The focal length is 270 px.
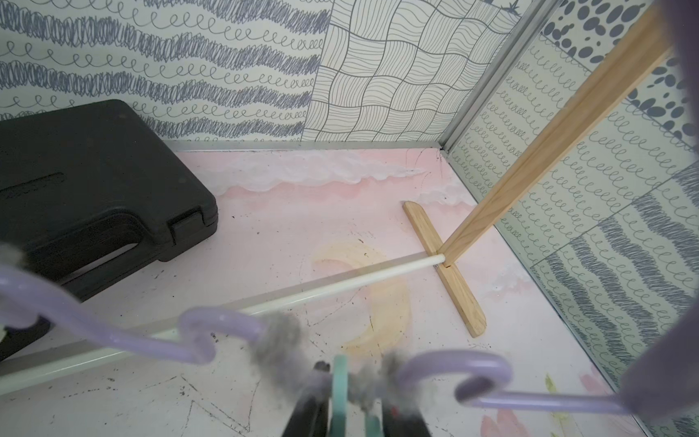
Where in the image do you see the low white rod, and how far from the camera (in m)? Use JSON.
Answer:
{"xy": [330, 290], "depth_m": 0.328}

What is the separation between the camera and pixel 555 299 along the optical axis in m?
0.544

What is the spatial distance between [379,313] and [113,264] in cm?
28.6

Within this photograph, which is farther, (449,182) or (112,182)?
(449,182)

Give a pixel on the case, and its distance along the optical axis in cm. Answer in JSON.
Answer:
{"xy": [75, 187], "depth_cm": 25.8}

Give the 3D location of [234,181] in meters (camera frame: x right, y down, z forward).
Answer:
(-0.166, -0.050, 0.402)

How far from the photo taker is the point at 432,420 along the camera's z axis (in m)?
0.305

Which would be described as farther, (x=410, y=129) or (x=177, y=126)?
(x=410, y=129)

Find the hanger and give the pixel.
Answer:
(540,402)

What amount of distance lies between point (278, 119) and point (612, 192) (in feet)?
1.877

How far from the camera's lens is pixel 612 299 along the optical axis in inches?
18.33

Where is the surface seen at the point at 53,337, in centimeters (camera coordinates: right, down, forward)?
(-25.6, 9.7, 24.3)

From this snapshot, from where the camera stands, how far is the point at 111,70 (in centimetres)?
33.1

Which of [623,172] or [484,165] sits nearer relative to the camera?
[623,172]

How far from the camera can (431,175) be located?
0.581m

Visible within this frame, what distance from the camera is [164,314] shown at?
11.02 inches

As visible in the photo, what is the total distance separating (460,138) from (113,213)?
0.684m

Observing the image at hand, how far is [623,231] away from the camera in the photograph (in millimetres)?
442

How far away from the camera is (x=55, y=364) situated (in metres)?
0.217

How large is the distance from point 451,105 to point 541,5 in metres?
0.213
